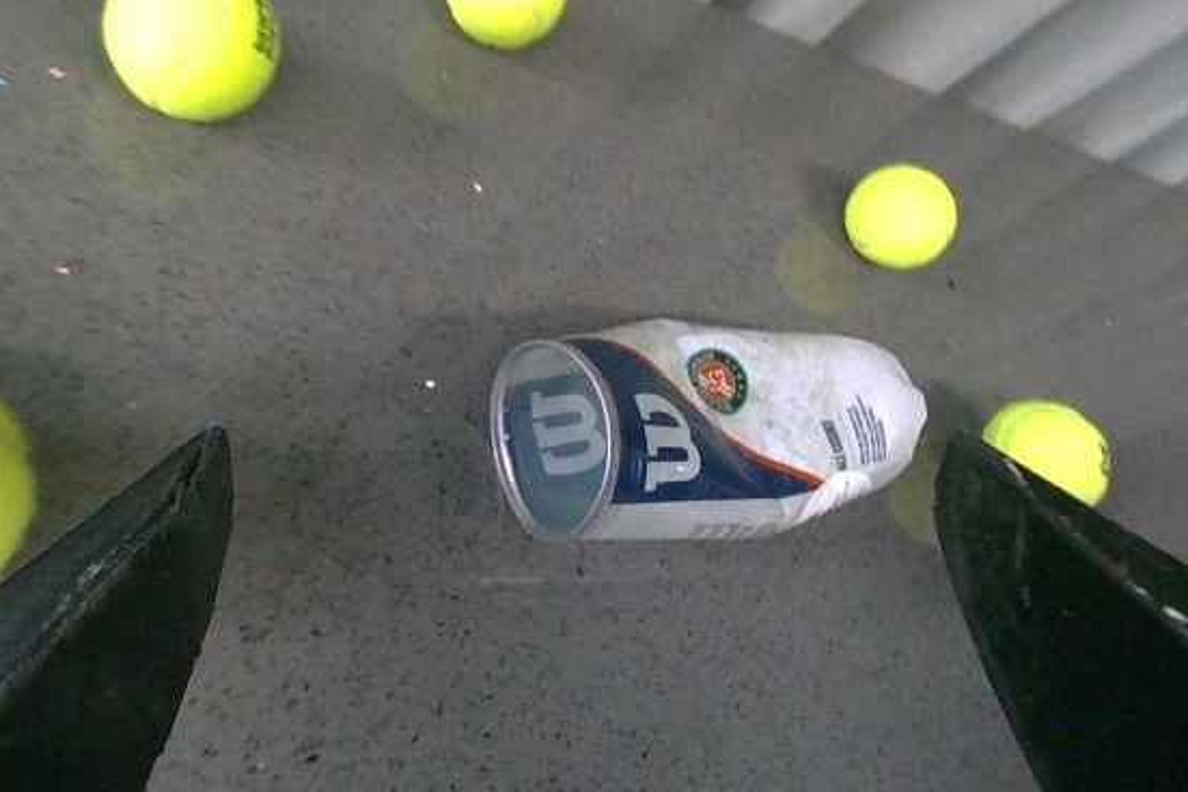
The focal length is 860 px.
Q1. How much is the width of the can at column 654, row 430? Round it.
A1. Approximately 9 cm.

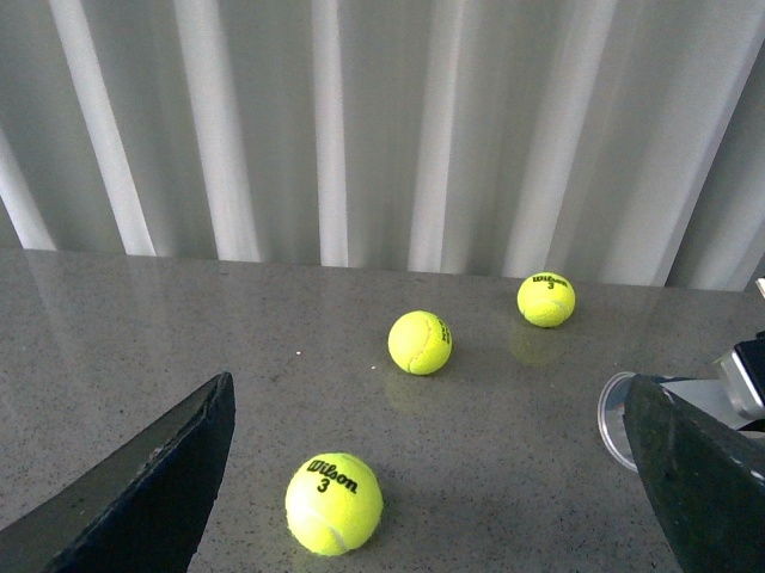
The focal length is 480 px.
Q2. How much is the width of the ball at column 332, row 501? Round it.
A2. Approximately 7 cm.

